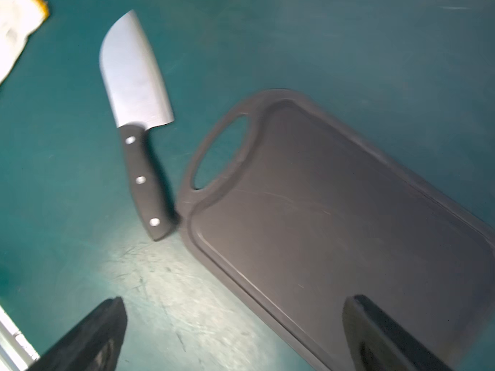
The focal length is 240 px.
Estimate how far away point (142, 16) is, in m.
0.311
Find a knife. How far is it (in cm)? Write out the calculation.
Pixel: (131, 75)
Edge pixels: (118, 131), (173, 118)
Span in pixels = √((173 - 118)² + (131 - 118)²) = 57 px
True span ≈ 6.7 cm
Depth = focal length · true span / span in pixels = 240 · 6.7 / 57 = 28.2 cm
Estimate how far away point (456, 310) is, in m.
0.231
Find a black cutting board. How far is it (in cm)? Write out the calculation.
Pixel: (314, 224)
Edge pixels: (274, 329), (395, 161)
Span in pixels = √((395 - 274)² + (329 - 161)²) = 207 px
True span ≈ 20.5 cm
Depth = focal length · true span / span in pixels = 240 · 20.5 / 207 = 23.8 cm
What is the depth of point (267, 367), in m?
0.248
